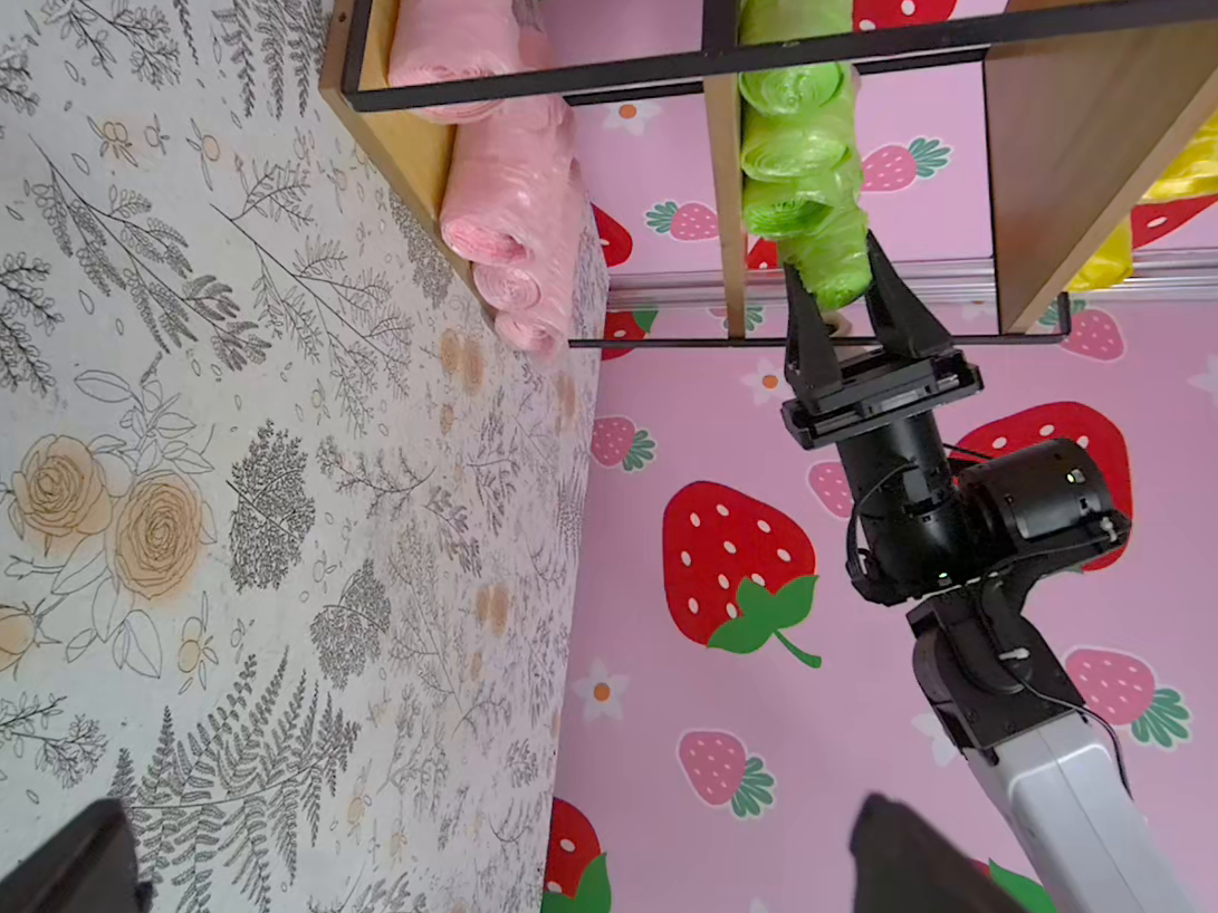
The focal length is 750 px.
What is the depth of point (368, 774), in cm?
37.3
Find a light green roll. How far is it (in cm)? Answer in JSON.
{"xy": [807, 141], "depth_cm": 34.6}
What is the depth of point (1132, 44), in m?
0.319
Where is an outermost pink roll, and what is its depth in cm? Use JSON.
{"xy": [458, 34], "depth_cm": 34.6}
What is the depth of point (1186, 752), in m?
0.640
